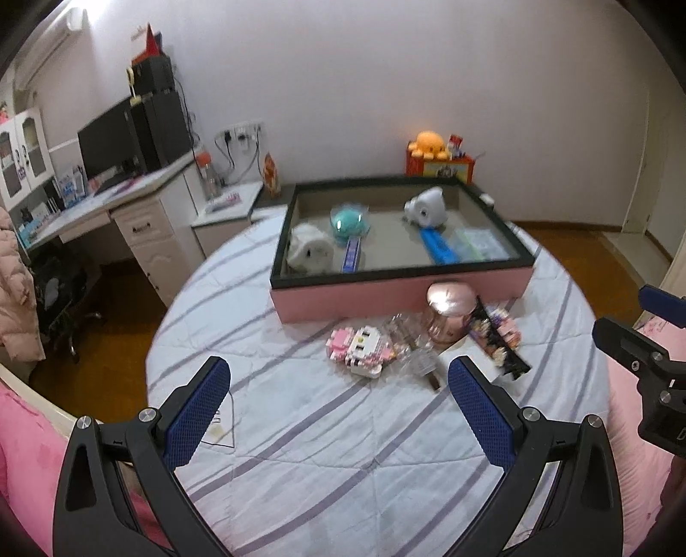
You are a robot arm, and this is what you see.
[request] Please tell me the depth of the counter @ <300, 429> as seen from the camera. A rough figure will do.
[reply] Close to 186 mm.
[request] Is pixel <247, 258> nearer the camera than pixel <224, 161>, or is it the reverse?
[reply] Pretty sure it's pixel <247, 258>.
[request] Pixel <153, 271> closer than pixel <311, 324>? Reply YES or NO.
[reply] NO
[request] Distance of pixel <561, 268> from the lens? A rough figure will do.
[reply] Around 291 mm.
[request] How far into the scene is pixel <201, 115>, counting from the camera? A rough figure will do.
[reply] 1069 mm from the camera.
